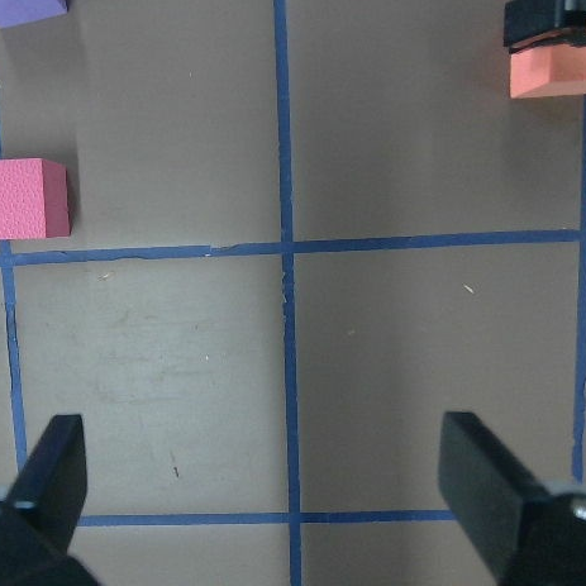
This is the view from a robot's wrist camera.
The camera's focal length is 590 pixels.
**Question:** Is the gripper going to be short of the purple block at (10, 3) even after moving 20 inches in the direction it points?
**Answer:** no

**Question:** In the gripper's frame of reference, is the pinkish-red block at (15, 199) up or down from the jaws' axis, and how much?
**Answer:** Move 3.9 centimeters up.

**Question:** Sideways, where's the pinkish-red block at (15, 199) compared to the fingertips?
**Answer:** Should be 17.1 centimeters to the left.

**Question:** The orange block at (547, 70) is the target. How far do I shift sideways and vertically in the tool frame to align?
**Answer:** Aligning the claw with the orange block at (547, 70) in the end effector's frame takes 21.0 centimeters to the right and 13.0 centimeters up.

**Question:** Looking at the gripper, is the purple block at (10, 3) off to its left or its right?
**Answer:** Looks like left.

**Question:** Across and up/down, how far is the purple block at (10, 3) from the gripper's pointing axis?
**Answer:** Move the gripper 17.5 centimeters to the left and 18.3 centimeters up.

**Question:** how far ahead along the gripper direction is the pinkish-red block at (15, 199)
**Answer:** 29.5 centimeters forward.

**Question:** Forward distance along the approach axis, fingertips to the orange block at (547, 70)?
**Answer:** 28.8 centimeters forward.

